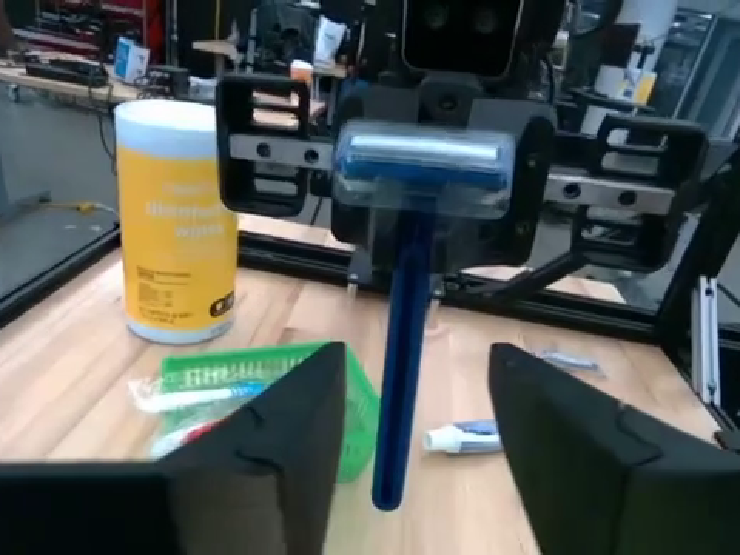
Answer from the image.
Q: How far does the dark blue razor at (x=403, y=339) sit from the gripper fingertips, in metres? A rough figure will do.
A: 0.02m
